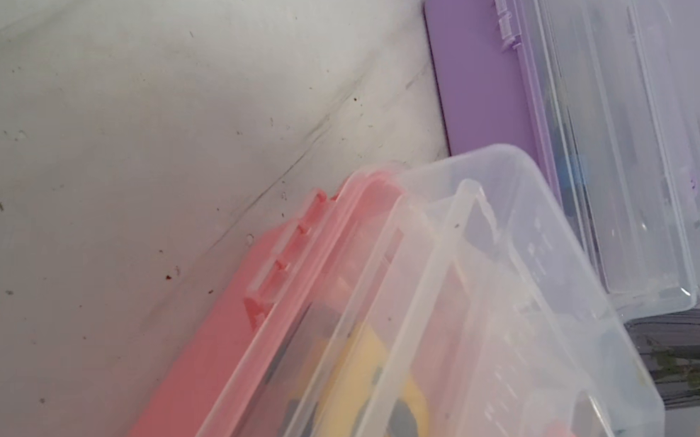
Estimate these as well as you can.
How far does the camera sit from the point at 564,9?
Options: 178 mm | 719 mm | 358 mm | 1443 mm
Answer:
358 mm
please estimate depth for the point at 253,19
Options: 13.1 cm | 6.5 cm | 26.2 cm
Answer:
26.2 cm
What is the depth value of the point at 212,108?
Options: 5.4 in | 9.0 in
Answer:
9.0 in
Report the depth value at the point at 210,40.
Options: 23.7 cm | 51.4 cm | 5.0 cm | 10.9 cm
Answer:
23.7 cm
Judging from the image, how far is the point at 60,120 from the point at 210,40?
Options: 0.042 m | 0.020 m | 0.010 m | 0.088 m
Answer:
0.088 m
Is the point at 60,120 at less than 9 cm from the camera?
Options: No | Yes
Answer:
No
